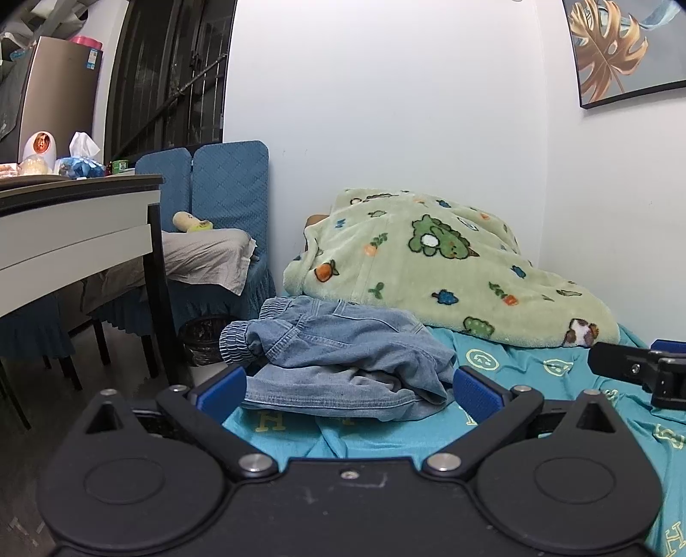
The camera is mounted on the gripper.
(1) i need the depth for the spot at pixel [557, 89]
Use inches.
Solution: Close to 38 in.
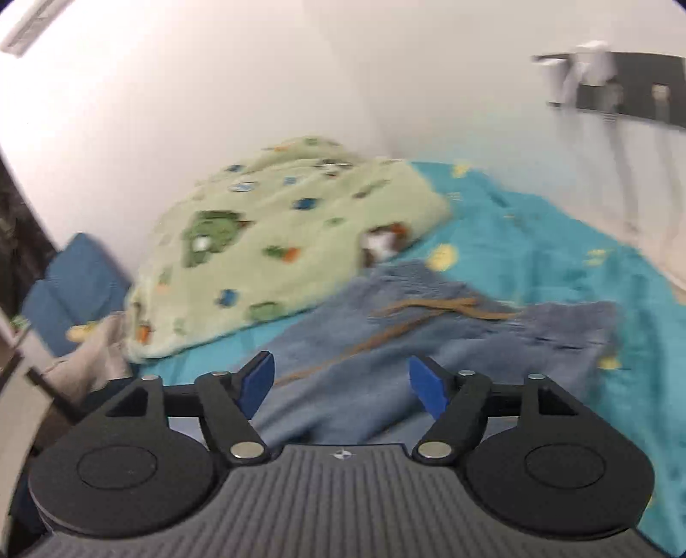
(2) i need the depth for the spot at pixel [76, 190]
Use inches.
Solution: Close to 38 in.
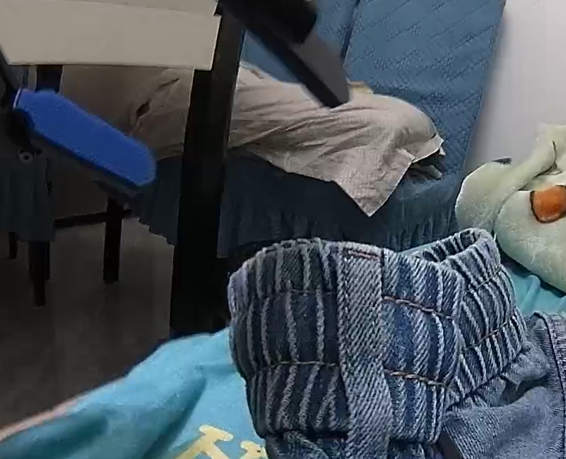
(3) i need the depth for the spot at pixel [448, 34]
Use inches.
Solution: Close to 42 in.
